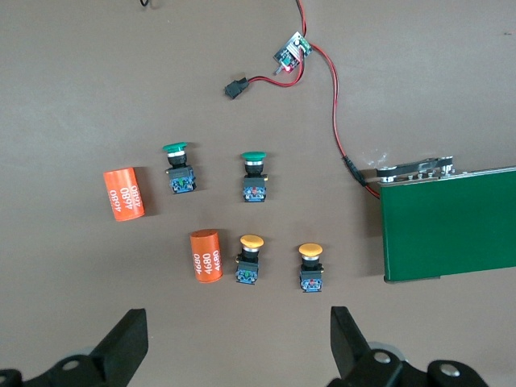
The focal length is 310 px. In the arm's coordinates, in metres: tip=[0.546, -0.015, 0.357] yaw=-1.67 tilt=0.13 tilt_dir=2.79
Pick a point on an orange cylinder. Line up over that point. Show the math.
Orange cylinder: at (121, 181)
Going straight down, the gripper lands at: (260, 191)
Error right in the picture: about -0.216 m
Error up in the picture: about 0.024 m
Picture right, in the arm's axes = (cos(yaw), sin(yaw)) = (cos(-1.67), sin(-1.67)) = (-0.099, -0.995)
Picture up, in the arm's axes = (-sin(yaw), cos(yaw)) = (0.995, -0.099)
Move = error right * picture right + error up * picture up = -0.216 * (-0.099, -0.995) + 0.024 * (0.995, -0.099) = (0.045, 0.213) m
Goal = tip + move = (0.546, -0.015) + (0.045, 0.213) = (0.591, 0.198) m
Distance to move = sqrt(0.045^2 + 0.213^2) = 0.218 m
Lined up before the move (within 0.02 m)? 0.218 >= 0.02, so no
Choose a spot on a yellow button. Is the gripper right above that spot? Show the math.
Yellow button: at (309, 249)
Going straight down, the gripper lands at: (260, 191)
Error right in the picture: about 0.078 m
Error up in the picture: about -0.100 m
Picture right, in the arm's axes = (cos(yaw), sin(yaw)) = (cos(-1.67), sin(-1.67)) = (-0.099, -0.995)
Picture up, in the arm's axes = (-sin(yaw), cos(yaw)) = (0.995, -0.099)
Move = error right * picture right + error up * picture up = 0.078 * (-0.099, -0.995) + (-0.100) * (0.995, -0.099) = (-0.107, -0.068) m
Goal = tip + move = (0.546, -0.015) + (-0.107, -0.068) = (0.439, -0.083) m
Distance to move = sqrt((-0.107)^2 + (-0.068)^2) = 0.127 m
Lined up (within 0.02 m)? 0.127 >= 0.02, so no
